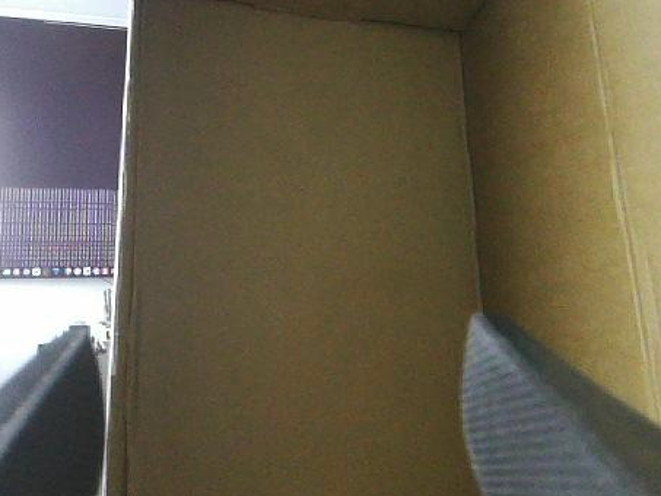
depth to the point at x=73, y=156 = 3.93 m
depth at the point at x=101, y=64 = 4.01 m
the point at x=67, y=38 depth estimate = 3.97 m
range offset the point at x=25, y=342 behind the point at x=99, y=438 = 3.70 m
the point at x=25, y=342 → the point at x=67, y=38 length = 1.72 m
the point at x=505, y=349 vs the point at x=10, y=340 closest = the point at x=505, y=349
